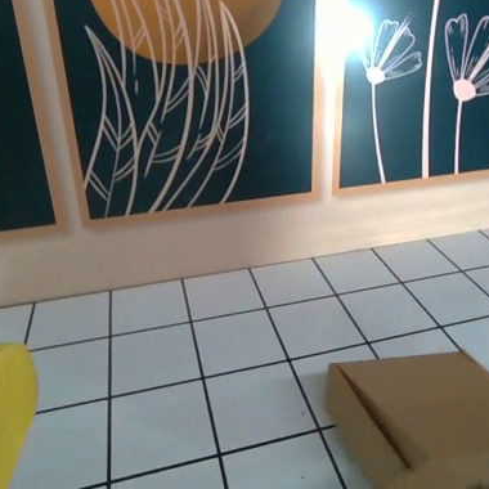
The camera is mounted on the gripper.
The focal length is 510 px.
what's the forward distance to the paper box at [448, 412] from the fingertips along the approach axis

Roughly 236 millimetres.

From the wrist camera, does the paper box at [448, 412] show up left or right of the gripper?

Right.

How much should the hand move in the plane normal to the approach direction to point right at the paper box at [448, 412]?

Right 145 millimetres, down 300 millimetres.

